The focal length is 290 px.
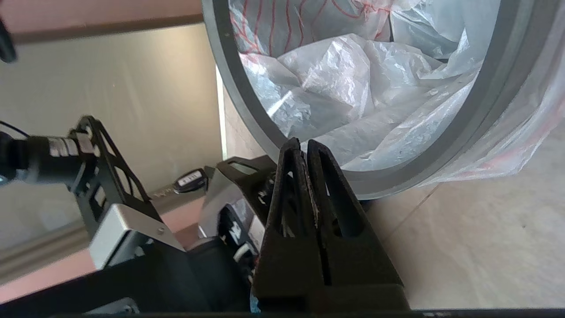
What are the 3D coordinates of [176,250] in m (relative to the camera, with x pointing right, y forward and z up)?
(-0.174, 0.463, -0.148)

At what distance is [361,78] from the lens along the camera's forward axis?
0.913 feet

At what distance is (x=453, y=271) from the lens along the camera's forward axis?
0.490 m

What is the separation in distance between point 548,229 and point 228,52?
439mm

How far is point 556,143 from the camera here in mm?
316

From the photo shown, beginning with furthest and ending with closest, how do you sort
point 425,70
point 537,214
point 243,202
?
point 243,202 → point 537,214 → point 425,70

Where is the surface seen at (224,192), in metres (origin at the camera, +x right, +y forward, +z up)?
(-0.123, 0.597, -0.069)

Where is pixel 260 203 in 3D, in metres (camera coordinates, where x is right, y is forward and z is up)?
(-0.038, 0.489, -0.075)

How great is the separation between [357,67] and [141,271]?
0.404 meters

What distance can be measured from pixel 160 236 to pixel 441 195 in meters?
0.459

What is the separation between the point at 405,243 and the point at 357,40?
1.406 ft

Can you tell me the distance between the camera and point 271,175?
1.692 ft

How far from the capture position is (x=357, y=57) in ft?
0.913

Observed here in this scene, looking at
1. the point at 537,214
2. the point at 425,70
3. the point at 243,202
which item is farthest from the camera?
the point at 243,202

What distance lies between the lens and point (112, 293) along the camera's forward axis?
38.1cm

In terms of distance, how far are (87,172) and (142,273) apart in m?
0.244

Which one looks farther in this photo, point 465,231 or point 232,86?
point 465,231

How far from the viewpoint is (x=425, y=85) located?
261mm

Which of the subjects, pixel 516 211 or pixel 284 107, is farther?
pixel 516 211

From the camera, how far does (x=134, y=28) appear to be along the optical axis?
62.0 cm

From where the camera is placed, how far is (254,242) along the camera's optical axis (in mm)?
527

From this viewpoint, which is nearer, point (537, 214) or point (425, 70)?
point (425, 70)

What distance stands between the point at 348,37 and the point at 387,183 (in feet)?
0.565
